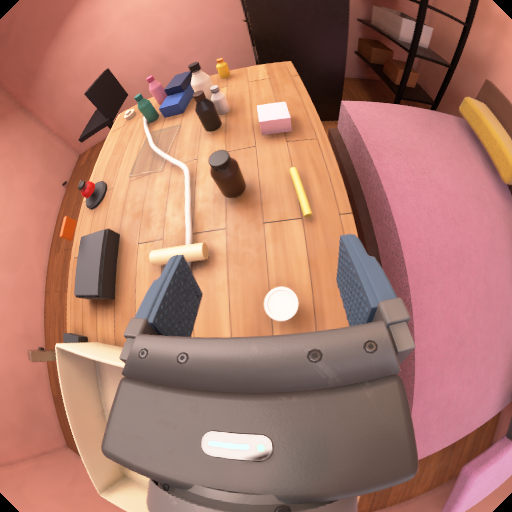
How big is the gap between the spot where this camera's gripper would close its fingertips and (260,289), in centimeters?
27.0

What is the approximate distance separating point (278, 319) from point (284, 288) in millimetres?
52

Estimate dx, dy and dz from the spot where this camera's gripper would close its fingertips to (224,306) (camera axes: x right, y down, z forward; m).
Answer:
(-0.066, 0.091, 0.268)

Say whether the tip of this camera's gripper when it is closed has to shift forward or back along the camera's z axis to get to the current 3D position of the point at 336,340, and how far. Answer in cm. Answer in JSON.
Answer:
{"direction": "back", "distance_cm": 7.3}

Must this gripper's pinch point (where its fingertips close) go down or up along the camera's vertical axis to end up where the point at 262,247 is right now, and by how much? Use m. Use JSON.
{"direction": "up", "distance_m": 0.025}

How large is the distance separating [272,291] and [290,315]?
0.162ft

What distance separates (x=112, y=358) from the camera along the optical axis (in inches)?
11.08

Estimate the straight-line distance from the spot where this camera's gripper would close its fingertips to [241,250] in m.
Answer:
0.293

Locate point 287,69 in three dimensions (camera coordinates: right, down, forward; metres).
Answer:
(0.123, -0.726, 0.584)

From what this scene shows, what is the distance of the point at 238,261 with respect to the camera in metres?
0.417

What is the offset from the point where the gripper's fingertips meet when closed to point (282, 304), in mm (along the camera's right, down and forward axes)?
(39, 71, 203)

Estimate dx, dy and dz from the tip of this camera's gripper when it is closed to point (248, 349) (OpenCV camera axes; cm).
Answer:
(-0.7, 2.2, -6.9)

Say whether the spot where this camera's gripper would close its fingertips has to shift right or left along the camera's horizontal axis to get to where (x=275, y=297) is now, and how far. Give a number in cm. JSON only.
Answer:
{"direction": "right", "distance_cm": 2.8}

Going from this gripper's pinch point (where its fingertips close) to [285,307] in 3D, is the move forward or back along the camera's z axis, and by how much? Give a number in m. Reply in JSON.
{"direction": "forward", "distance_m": 0.201}

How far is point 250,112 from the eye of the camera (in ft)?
1.745

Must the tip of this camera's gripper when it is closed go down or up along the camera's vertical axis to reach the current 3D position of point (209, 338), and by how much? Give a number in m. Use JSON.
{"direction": "down", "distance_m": 0.021}

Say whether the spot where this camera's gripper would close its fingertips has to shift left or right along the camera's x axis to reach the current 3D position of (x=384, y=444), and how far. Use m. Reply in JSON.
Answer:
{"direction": "right", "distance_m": 0.027}

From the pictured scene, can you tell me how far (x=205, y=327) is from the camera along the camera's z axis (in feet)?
1.293

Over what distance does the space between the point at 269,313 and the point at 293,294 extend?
5.0 cm

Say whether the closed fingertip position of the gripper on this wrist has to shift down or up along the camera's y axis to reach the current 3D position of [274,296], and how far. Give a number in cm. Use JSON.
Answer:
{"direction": "down", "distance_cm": 5.9}
